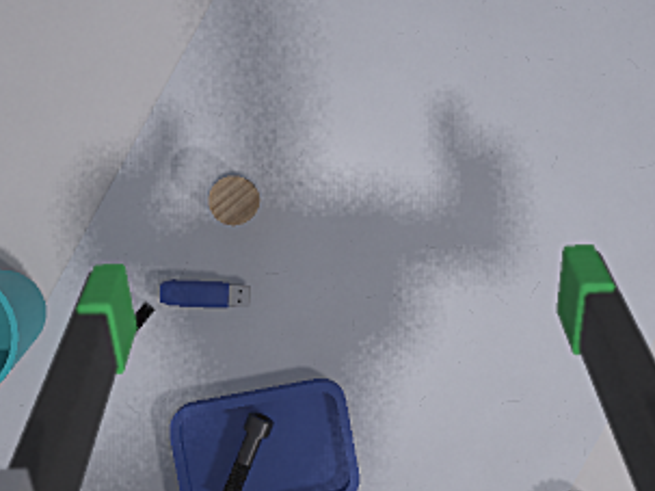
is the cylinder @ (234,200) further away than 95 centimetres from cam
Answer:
no
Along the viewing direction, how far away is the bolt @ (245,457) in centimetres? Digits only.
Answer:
49.1
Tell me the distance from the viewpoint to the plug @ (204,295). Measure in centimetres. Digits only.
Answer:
48.9
